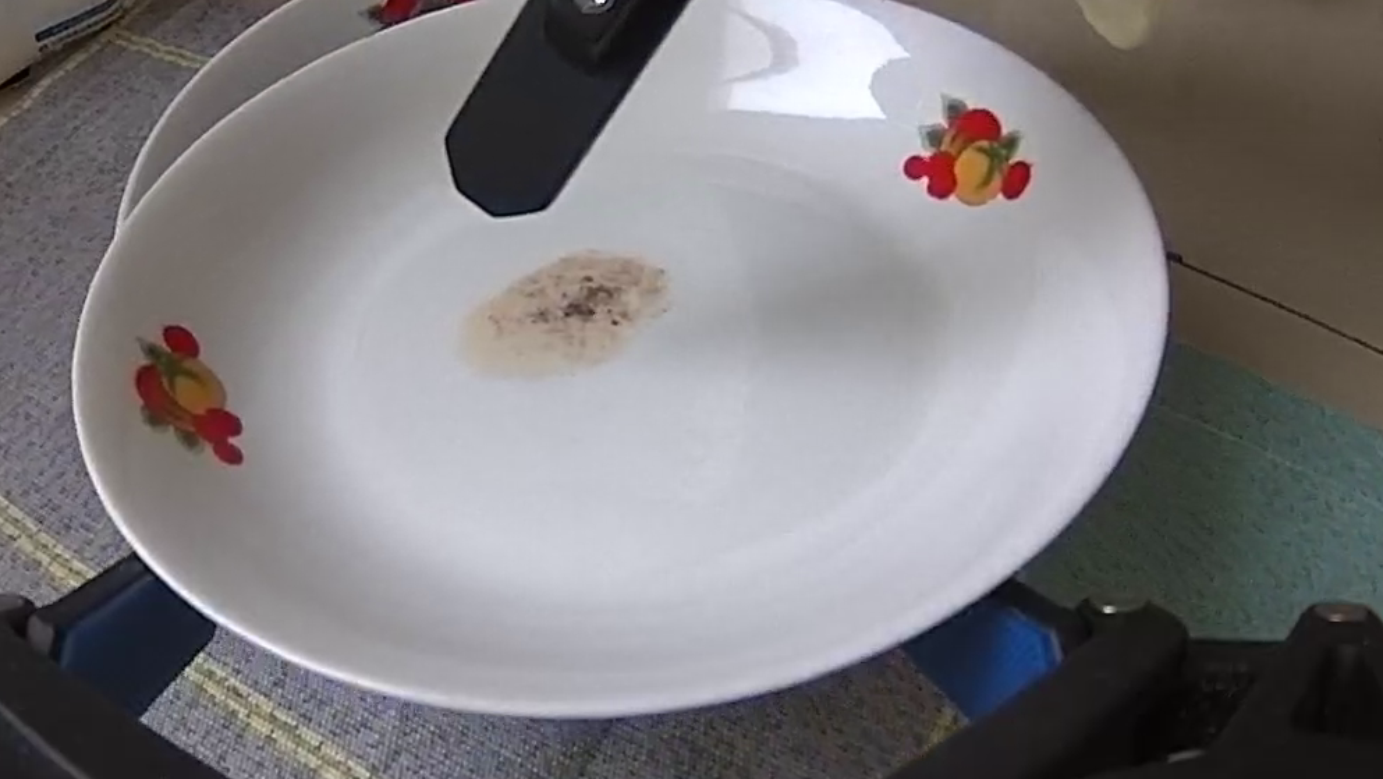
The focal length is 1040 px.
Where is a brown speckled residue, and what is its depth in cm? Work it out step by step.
Location: (567, 314)
Opposite edges: (464, 349), (667, 281)
Size in pixels = sqrt((667 - 464)**2 + (349 - 281)**2) = 214 px
Physical size ~ 3.8 cm
Distance = focal length * physical size / size in pixels = 1040 * 3.8 / 214 = 18.5 cm
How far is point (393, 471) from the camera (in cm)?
15.9
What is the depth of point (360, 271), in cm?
19.0
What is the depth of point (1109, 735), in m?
0.073
